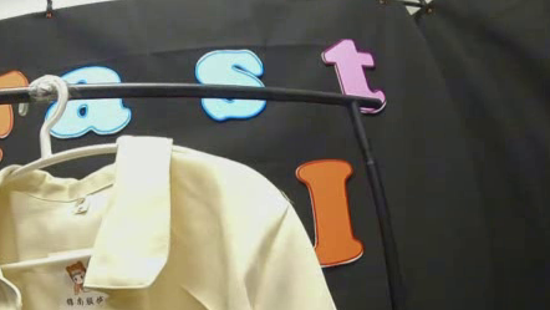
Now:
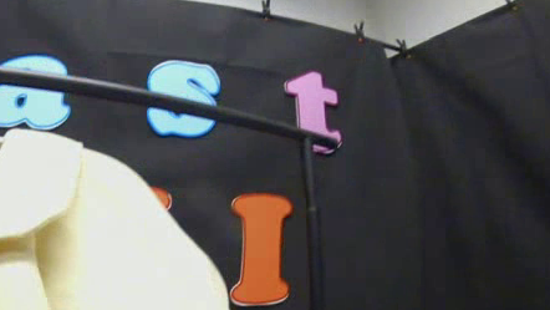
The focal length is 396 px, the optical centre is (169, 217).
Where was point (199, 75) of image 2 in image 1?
[242, 60]
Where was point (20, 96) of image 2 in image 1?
[81, 107]
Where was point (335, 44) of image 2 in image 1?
[359, 9]
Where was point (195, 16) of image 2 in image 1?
[223, 6]
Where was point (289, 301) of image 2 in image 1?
[364, 257]
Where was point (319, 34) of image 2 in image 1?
[341, 2]
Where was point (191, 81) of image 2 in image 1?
[235, 67]
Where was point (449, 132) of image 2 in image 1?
[482, 77]
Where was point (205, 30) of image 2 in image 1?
[236, 17]
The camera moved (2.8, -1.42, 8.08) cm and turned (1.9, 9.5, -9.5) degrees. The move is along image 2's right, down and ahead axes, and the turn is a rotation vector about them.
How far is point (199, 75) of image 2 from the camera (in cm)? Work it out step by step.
Match in image 1: (242, 60)
Lens distortion: too large to triangulate
Depth ≈ 101.4 cm
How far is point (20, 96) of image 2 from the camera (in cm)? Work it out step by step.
Match in image 1: (81, 107)
Lens distortion: too large to triangulate
Depth ≈ 90.9 cm
